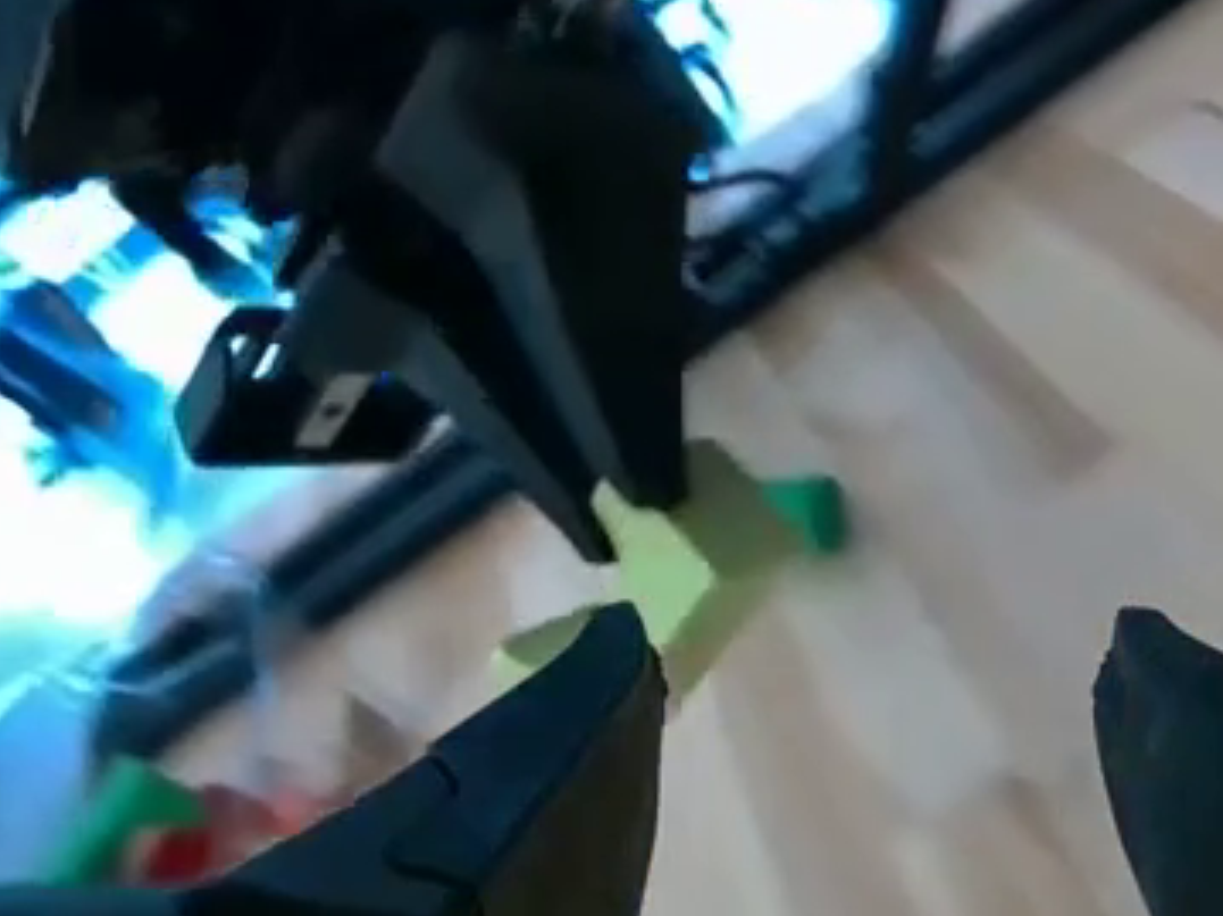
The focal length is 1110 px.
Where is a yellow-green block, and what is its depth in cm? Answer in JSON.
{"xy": [706, 549], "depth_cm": 18.7}
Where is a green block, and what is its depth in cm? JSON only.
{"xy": [137, 801], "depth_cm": 39.6}
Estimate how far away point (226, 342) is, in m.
0.234
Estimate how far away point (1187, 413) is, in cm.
37.2
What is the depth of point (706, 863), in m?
0.358
